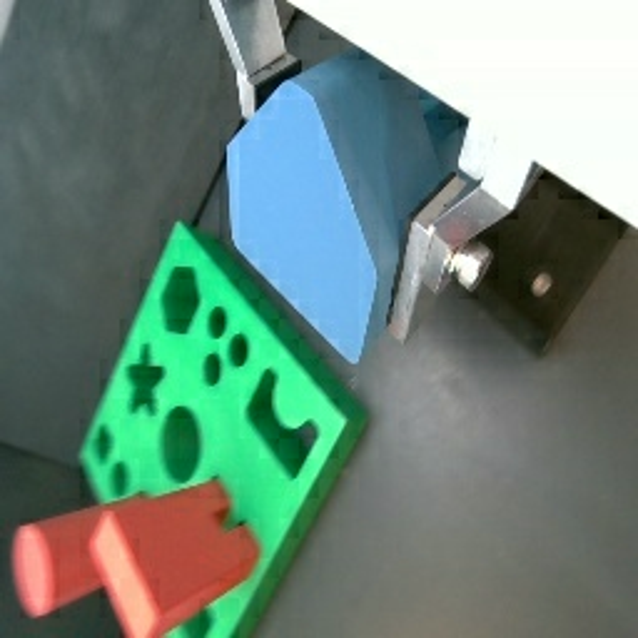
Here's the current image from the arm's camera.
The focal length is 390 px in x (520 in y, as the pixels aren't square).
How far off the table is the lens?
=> 31.3 centimetres
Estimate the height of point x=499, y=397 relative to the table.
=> 0.0 centimetres
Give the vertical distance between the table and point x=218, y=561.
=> 9.2 centimetres
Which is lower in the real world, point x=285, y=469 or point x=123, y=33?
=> point x=285, y=469
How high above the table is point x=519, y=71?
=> 24.5 centimetres
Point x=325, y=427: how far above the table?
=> 4.9 centimetres
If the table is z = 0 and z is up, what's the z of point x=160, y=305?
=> 4.8 centimetres
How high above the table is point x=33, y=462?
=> 4.6 centimetres
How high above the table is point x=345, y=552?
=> 0.0 centimetres
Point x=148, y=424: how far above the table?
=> 4.9 centimetres
